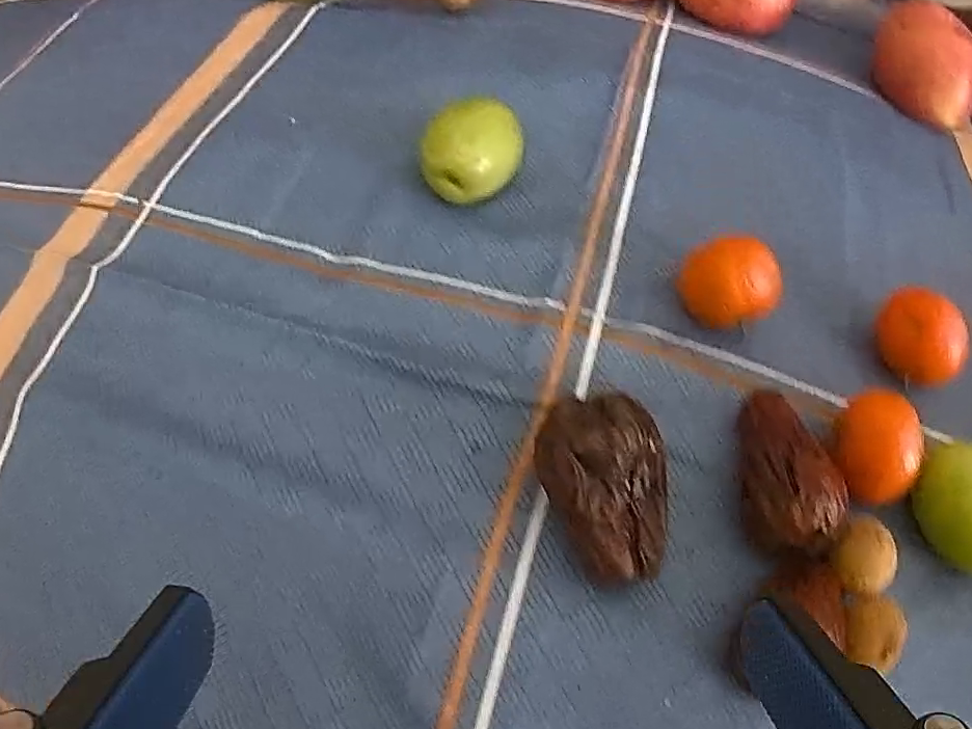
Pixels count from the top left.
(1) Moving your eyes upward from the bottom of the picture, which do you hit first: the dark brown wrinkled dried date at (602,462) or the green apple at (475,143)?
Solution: the dark brown wrinkled dried date
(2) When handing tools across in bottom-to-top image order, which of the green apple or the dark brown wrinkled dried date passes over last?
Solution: the green apple
